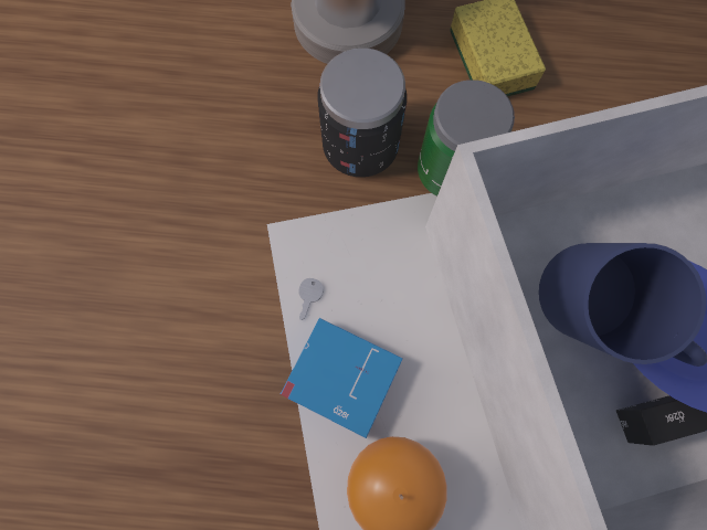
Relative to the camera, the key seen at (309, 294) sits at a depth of 0.514 metres.
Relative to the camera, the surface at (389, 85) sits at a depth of 0.457 metres.
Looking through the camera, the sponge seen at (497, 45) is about 0.554 metres away.
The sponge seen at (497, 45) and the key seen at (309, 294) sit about 0.324 metres from each other.
